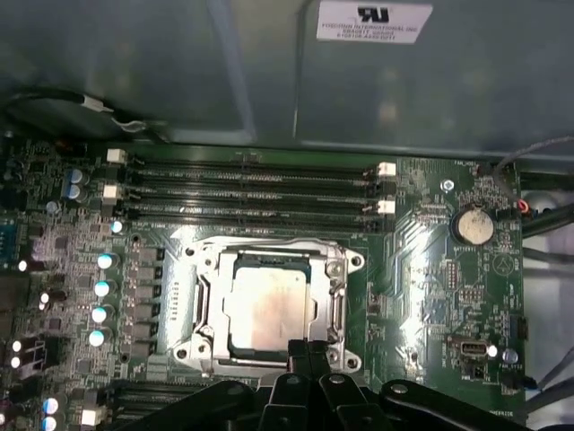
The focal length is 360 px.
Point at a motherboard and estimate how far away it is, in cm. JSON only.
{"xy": [166, 268], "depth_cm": 20.1}
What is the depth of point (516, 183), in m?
0.207
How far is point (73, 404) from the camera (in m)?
0.192
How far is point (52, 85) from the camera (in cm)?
15.3
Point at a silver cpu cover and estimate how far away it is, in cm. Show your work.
Position in the image: (267, 292)
Edge pixels: (194, 305), (344, 310)
Apparent size = sqrt((344 - 194)^2 + (310 - 305)^2) = 150 px
Physical size: about 8.1 cm
Distance from the camera = focal length * physical size / apparent size = 360 * 8.1 / 150 = 19.4 cm
